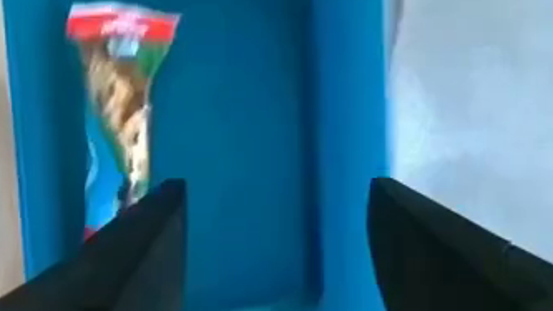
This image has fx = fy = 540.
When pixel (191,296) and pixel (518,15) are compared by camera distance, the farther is pixel (518,15).
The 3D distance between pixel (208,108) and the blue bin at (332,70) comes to 5.7cm.
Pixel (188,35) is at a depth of 23.0cm.
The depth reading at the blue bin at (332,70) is 23.2cm.
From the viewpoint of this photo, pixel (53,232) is 20.6cm away.
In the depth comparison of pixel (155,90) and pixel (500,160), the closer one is pixel (155,90).
